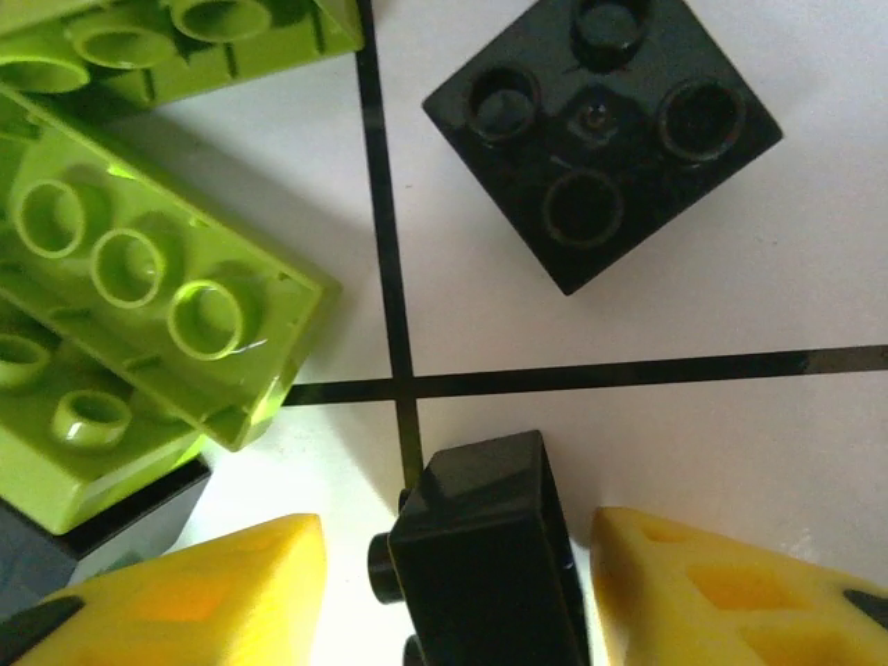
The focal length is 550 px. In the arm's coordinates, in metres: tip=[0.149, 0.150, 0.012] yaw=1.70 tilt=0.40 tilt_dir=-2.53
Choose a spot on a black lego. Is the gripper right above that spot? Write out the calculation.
Black lego: pixel (479, 555)
Where the gripper would land: (455, 541)
Error right in the image ≈ 0.007 m
Error up in the image ≈ 0.010 m (measured in the arm's xy plane; from this camera angle, the point appears below the landing spot)
Image right, in the arm's axes = (cos(yaw), sin(yaw)) = (cos(1.70), sin(1.70)) = (-0.129, 0.992)
Image up, in the arm's axes = (-sin(yaw), cos(yaw)) = (-0.992, -0.129)
Move = error right × image right + error up × image up = 0.007 × (-0.129, 0.992) + 0.010 × (-0.992, -0.129) = (-0.011, 0.006) m
Target = tip + move = (0.149, 0.150) + (-0.011, 0.006) = (0.138, 0.156) m
Length of the move = √((-0.011)² + 0.006²) = 0.013 m
Lined up (within 0.02 m)? 0.013 < 0.02, so yes
